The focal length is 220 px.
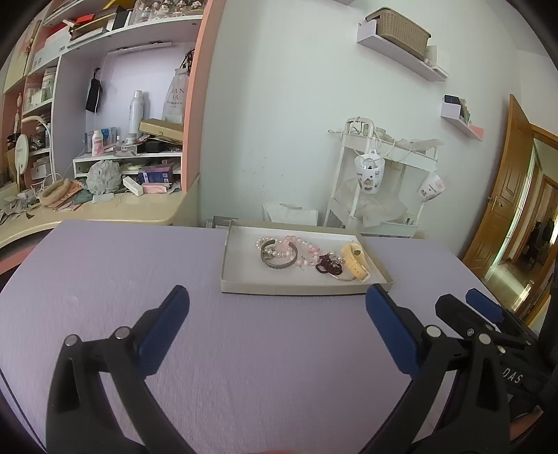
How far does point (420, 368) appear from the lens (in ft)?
0.162

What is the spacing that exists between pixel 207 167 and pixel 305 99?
0.497 m

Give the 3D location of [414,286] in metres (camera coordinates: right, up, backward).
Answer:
(0.288, -0.122, -0.376)

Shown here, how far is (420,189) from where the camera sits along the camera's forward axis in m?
0.720

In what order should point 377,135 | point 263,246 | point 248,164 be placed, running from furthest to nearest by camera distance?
point 248,164, point 377,135, point 263,246

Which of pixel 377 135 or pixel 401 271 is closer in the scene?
pixel 401 271

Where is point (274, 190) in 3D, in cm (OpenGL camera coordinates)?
(-1.5, 16.6, -94.7)

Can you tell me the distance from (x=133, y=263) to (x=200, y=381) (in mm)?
238

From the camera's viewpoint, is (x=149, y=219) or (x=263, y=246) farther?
(x=149, y=219)

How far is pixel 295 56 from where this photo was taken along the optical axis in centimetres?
66.0

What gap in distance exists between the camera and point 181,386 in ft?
0.542

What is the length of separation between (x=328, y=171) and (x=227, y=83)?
23.13 inches

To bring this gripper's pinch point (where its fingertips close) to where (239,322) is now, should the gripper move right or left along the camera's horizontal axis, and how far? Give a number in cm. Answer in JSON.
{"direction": "left", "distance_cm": 5.1}

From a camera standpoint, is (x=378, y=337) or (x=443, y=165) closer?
(x=378, y=337)

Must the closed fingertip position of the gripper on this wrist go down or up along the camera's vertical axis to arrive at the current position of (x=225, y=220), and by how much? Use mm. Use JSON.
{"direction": "up", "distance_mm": 59}

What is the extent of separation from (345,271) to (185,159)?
1.759ft

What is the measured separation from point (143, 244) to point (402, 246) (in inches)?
24.75

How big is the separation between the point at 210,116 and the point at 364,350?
34.50 inches

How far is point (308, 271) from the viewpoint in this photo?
37.7cm

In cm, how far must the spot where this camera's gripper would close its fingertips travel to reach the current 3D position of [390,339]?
7.5

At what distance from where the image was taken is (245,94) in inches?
28.28

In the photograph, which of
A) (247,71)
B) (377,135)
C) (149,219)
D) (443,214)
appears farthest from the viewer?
(443,214)

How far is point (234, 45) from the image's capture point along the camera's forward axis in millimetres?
602

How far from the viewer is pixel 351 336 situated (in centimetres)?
26.2

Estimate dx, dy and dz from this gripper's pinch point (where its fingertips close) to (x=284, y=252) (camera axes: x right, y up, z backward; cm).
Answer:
(1.2, -1.2, -28.8)

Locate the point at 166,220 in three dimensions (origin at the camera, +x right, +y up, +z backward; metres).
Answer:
(-0.269, 0.018, -0.471)

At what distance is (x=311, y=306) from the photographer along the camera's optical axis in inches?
12.02
